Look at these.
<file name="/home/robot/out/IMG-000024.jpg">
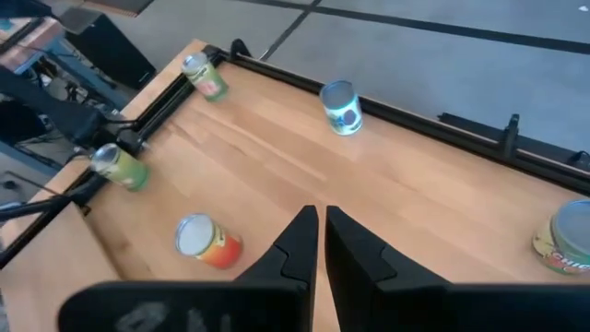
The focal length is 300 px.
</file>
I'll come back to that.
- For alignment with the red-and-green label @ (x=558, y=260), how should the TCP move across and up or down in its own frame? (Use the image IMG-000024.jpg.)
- That's 29.2 cm right and 16.8 cm down.
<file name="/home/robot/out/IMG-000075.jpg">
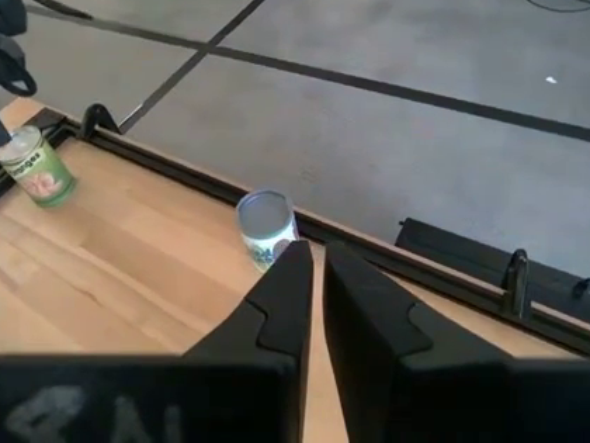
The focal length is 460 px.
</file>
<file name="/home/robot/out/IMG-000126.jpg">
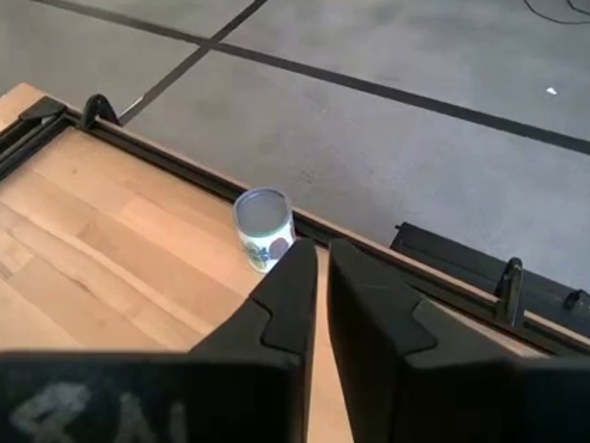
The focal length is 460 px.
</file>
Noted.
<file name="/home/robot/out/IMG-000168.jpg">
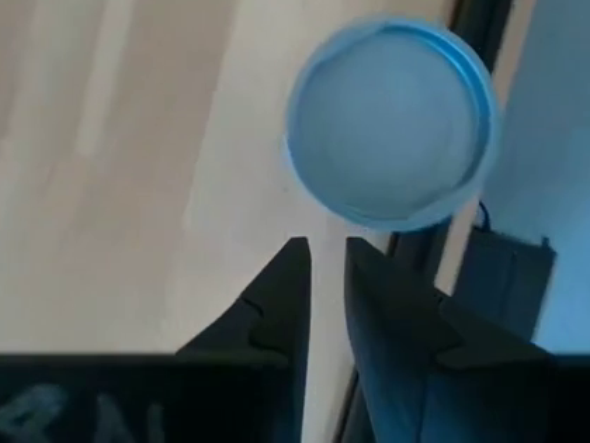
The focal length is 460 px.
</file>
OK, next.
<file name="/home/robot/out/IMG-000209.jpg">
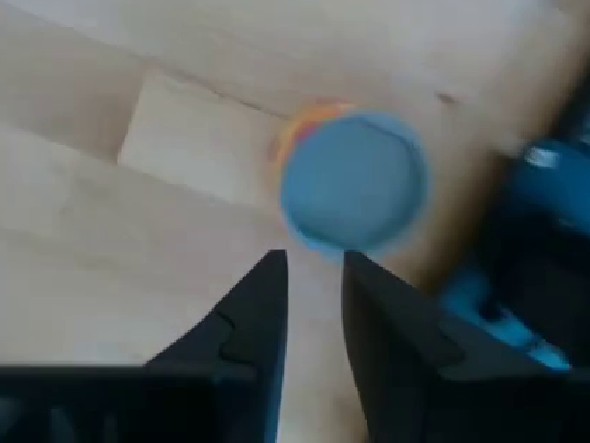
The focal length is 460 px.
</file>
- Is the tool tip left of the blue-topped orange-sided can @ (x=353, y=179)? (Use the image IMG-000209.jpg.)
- yes
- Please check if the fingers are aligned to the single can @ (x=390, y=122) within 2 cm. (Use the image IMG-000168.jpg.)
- no
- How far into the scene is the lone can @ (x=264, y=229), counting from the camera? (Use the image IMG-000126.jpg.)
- Approximately 48.4 cm.
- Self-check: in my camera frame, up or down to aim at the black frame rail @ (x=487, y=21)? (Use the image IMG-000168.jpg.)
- Up from the camera's view.
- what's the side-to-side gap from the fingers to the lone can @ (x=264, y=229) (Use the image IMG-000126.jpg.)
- Just about 2.4 cm left.
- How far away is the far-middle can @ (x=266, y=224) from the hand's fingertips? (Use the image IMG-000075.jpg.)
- The gap is 38.2 cm.
